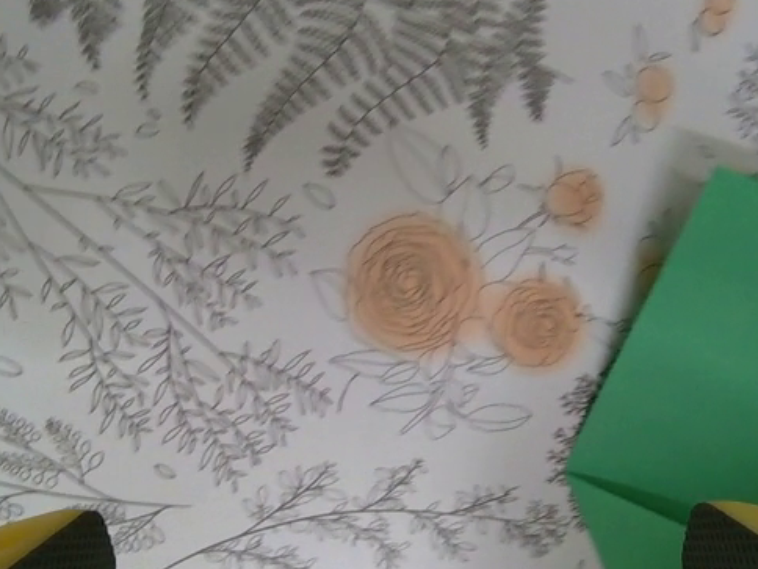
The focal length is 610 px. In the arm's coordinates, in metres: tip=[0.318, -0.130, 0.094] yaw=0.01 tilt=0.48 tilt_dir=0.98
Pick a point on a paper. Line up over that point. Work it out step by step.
Paper: at (755, 358)
Spot straight below the gripper: (312, 418)
Gap right in the picture ≈ 0.141 m
Gap up in the picture ≈ 0.012 m
Picture right, in the arm's axes = (cos(yaw), sin(yaw)) = (cos(0.01), sin(0.01)) = (1.000, 0.010)
Picture up, in the arm's axes = (-sin(yaw), cos(yaw)) = (-0.010, 1.000)
Move = gap right × picture right + gap up × picture up = 0.141 × (1.000, 0.010) + 0.012 × (-0.010, 1.000) = (0.141, 0.013) m
Target = tip + move = (0.318, -0.130) + (0.141, 0.013) = (0.459, -0.117) m
Distance to move = √(0.141² + 0.013²) = 0.142 m
Lined up to begin with (within 0.02 m)? 0.142 ≥ 0.02, so no
